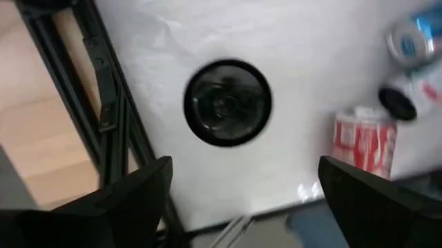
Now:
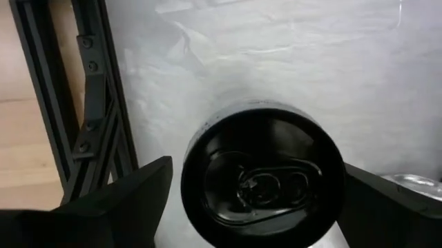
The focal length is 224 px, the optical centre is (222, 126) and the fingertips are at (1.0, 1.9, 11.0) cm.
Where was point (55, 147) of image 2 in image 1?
[82, 131]
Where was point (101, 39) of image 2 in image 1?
[101, 39]
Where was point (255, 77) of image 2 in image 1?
[229, 50]
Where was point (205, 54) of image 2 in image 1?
[184, 37]
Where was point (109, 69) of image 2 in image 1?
[112, 63]
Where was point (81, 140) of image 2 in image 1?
[103, 118]
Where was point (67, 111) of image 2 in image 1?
[85, 102]
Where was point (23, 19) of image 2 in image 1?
[37, 32]
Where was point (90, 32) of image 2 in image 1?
[92, 34]
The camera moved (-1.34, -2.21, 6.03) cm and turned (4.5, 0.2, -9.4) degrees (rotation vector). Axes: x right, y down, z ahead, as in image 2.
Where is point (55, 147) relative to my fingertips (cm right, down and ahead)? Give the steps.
In image 1: (82, 131)
Lens distortion: small
Without the rotation = (82, 131) rotated by (-4.5, -0.2, 9.4) degrees = (80, 125)
Parallax in x = 80 - 55 = 25 px
Pixels from centre = 80 - 222 = -142 px
Depth = (focal length · move right - pixels from centre · move ahead) / parallax = (224 · (-1.34) - (-142) · 6.03) / 25 = (-300.16 - (-856.26)) / 25 = 556.1 / 25 = 22.2 cm
Right of the camera ≈ -16.8 cm
Down from the camera ≈ 2.1 cm
Offset = (right, down, depth) - fingertips = (-16.8, 2.1, 22.2) - (1.0, 1.9, 11.0) = (-17.8, 0.2, 11.2) cm
Between the fingers? no
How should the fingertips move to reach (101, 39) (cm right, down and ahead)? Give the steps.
In image 1: (101, 39)
Lens distortion: small
Without the rotation = (101, 39) rotated by (-4.5, -0.2, 9.4) degrees = (118, 41)
Parallax in x = 118 - 101 = 17 px
Pixels from centre = 118 - 222 = -104 px
Depth = (focal length · move right - pixels from centre · move ahead) / parallax = (224 · (-1.34) - (-104) · 6.03) / 17 = (-300.16 - (-627.12)) / 17 = 326.96 / 17 = 19.2 cm
Right of the camera = (x - centre x) · depth / focal length = (101 - 222) · 19.2 / 224 = -10.4 cm
Down from the camera = (y - centre y) · depth / focal length = (39 - 126) · 19.2 / 224 = -7.5 cm
Offset = (right, down, depth) - fingertips = (-10.4, -7.5, 19.2) - (1.0, 1.9, 11.0) = (-11.4, -9.4, 8.2) cm
Between the fingers? no
